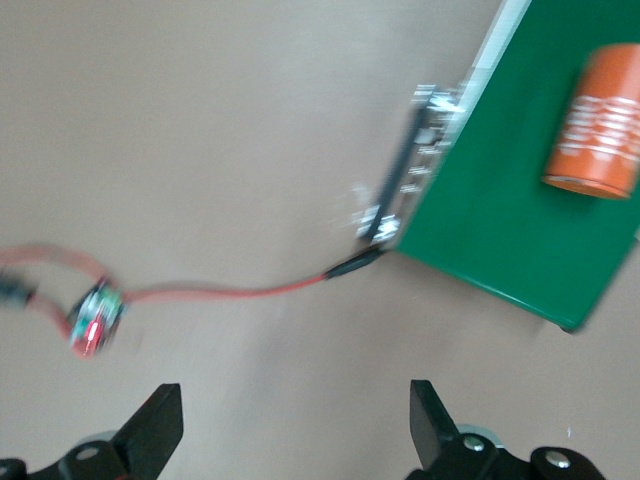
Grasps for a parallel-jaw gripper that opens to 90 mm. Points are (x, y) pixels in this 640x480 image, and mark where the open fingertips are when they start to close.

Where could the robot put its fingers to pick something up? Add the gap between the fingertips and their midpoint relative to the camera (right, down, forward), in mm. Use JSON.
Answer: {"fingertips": [[61, 288], [132, 336]], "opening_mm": 79, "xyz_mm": [-214, 64, 364]}

